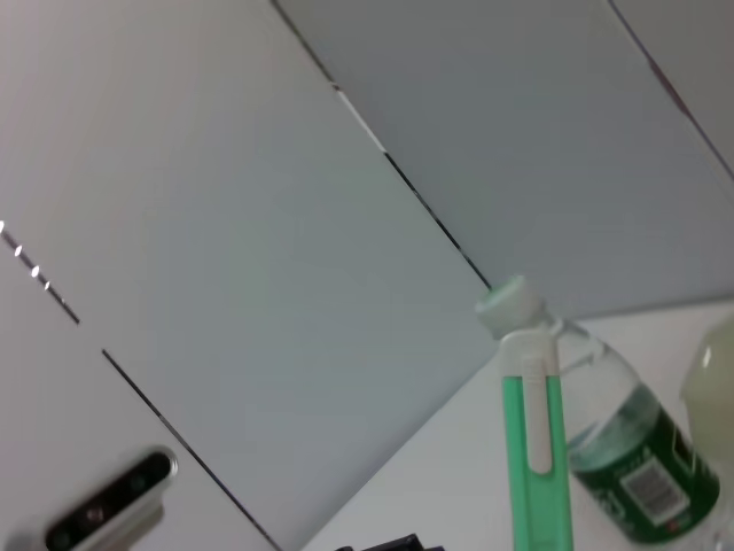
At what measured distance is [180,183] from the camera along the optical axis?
0.799 m

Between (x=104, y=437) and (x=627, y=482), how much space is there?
59.2cm

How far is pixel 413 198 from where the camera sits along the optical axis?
877 millimetres

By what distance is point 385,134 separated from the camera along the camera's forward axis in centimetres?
84.6

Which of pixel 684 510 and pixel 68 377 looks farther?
pixel 68 377

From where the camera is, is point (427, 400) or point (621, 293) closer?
point (621, 293)

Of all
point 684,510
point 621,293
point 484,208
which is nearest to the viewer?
point 684,510

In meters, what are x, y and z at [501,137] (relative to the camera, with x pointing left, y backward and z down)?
(-0.125, -0.683, -0.138)

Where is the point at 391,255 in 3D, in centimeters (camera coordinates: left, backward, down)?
(-2.1, -86.3, -2.8)

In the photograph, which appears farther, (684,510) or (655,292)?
(655,292)

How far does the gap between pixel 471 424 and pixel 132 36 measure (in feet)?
1.894

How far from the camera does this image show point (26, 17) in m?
0.769

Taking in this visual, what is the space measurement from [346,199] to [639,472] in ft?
1.875

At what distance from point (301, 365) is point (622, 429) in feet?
1.729

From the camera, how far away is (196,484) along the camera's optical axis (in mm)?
781

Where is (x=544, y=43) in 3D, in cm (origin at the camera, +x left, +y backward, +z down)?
(-13.7, -56.6, -19.0)

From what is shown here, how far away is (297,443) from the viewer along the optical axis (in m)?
0.815

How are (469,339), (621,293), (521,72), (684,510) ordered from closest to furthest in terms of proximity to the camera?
(684,510) → (521,72) → (621,293) → (469,339)

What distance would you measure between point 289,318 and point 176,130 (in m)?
0.253

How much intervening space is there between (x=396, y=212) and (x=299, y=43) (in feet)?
0.778

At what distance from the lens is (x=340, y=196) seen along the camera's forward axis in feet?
2.790

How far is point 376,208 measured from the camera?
862 mm

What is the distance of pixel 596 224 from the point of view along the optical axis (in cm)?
66.2
